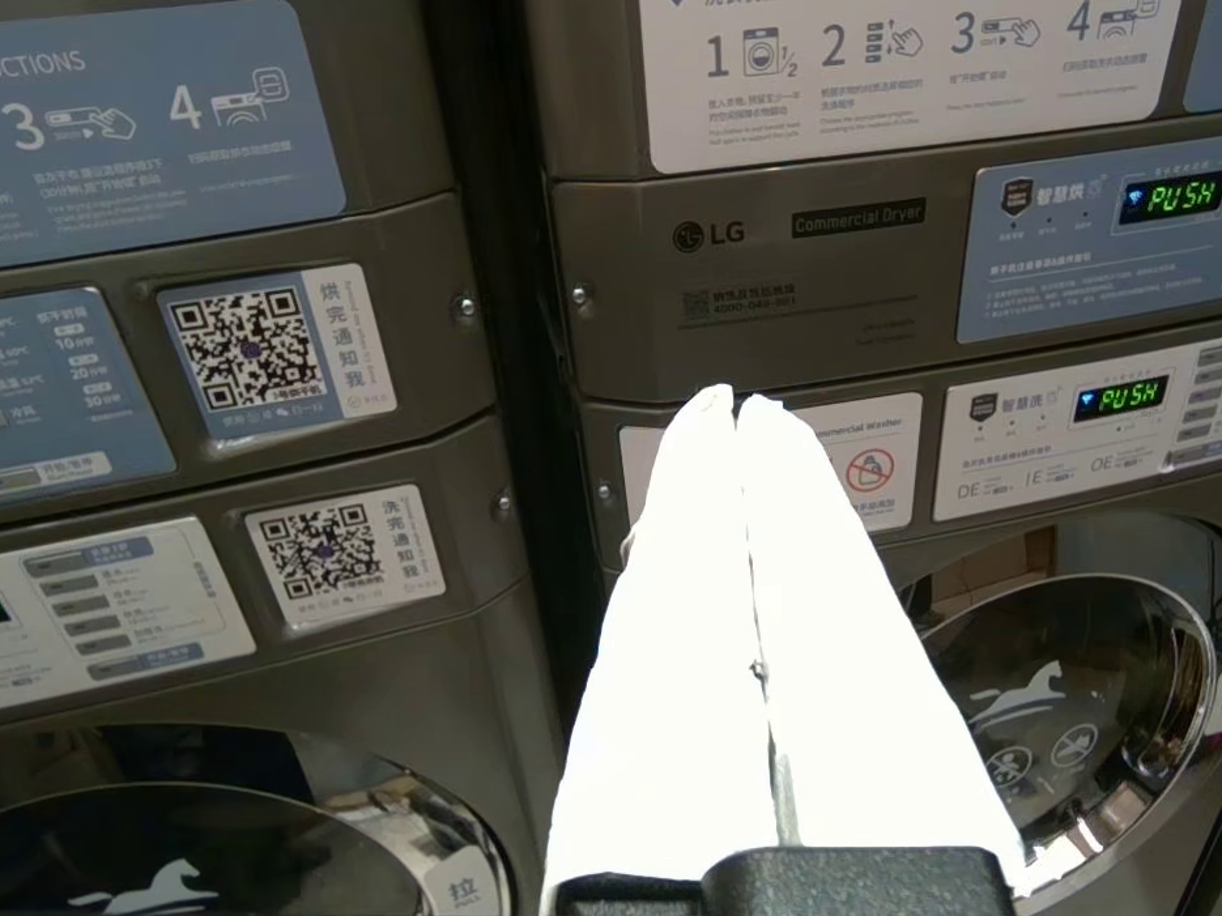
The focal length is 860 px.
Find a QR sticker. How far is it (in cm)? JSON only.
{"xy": [246, 337], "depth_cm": 43.7}
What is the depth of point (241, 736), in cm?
57.7
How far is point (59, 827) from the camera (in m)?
0.60
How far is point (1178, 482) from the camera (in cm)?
63.6
